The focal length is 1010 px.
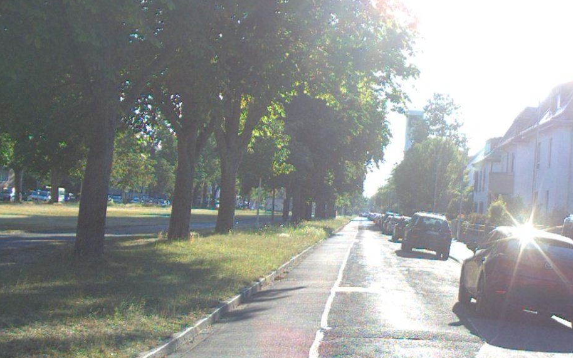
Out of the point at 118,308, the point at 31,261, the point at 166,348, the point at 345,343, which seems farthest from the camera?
the point at 31,261

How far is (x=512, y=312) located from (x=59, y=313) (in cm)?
829

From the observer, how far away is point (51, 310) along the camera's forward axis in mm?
12160

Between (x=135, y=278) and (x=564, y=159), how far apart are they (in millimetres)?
46377

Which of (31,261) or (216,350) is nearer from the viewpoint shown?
(216,350)

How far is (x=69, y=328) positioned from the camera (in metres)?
10.9

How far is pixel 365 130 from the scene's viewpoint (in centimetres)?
7948

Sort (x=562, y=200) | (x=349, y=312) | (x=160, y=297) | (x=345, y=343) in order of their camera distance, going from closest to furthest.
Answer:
(x=345, y=343) → (x=160, y=297) → (x=349, y=312) → (x=562, y=200)

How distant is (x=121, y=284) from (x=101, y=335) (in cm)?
605

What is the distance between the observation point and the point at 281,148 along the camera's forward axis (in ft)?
196

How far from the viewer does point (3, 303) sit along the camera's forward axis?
39.6 feet

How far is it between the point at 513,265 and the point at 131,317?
6173mm

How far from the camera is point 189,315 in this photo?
1377 cm

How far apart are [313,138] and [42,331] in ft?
189

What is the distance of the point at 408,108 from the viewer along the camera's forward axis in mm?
37349

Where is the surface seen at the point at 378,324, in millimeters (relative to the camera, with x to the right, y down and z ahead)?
(1267, 1916, 13879)

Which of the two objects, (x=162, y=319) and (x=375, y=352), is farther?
(x=162, y=319)

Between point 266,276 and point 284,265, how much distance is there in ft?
16.1

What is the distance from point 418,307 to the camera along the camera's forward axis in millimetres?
16627

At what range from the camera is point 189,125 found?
30122 millimetres

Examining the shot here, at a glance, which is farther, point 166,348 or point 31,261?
point 31,261

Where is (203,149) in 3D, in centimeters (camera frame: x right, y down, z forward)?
(-247, -85, 3079)

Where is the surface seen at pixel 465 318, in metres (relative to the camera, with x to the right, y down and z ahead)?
(2.75, 2.04, 15.36)
